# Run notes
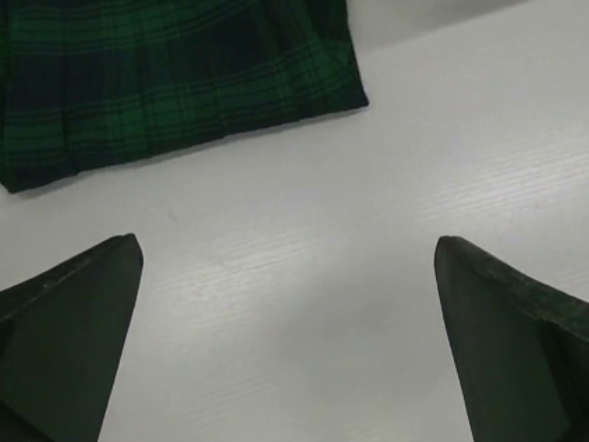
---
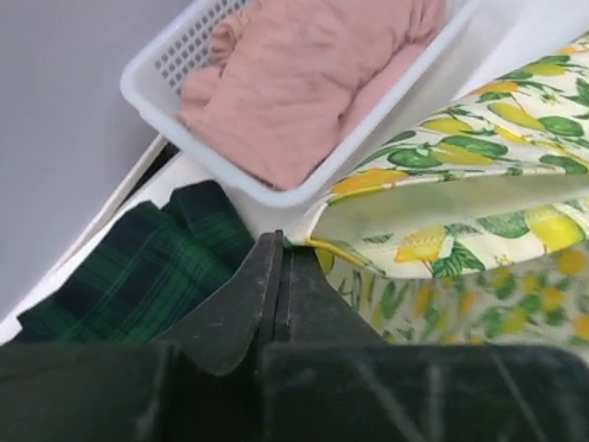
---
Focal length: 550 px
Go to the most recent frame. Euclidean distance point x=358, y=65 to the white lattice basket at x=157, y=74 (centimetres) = 20.5
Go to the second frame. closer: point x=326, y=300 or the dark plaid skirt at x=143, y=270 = point x=326, y=300
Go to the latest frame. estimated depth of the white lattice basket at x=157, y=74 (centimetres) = 55.3
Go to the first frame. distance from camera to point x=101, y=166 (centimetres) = 41.0
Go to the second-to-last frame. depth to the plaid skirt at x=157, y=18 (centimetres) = 40.1
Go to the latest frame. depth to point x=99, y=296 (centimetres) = 52.7
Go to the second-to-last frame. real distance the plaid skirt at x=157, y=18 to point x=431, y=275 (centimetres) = 28.1
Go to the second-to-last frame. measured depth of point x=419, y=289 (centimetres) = 41.2
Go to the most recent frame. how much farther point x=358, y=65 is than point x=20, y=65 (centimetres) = 7.4
